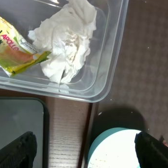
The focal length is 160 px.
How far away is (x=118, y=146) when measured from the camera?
10.36 inches

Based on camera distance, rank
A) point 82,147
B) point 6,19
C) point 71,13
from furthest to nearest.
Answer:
point 82,147 > point 6,19 > point 71,13

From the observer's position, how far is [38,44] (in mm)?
204

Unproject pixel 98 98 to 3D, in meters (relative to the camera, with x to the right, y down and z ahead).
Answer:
(0.015, 0.015, 0.162)

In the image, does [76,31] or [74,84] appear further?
[74,84]

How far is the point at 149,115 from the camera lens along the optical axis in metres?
0.285

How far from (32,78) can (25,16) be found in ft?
0.308

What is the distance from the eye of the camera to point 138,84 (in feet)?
0.912

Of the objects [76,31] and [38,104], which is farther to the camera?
[38,104]

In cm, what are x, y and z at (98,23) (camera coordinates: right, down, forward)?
(1.8, -7.5, 19.8)

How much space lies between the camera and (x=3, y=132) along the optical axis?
237mm

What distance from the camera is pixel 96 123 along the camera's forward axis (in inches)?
10.47

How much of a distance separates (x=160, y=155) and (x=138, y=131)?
0.583ft

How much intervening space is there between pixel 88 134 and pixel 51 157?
7.1cm

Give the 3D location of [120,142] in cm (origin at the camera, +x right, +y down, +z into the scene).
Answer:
(6.1, 9.8, 26.2)

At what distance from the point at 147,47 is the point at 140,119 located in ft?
0.420

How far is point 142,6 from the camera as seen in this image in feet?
0.896

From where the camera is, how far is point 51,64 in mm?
206

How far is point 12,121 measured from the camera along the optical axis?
0.239 m

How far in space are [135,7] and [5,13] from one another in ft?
0.688

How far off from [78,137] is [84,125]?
22 mm

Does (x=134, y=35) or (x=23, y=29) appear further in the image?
(x=134, y=35)

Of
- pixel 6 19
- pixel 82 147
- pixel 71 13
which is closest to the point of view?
pixel 71 13
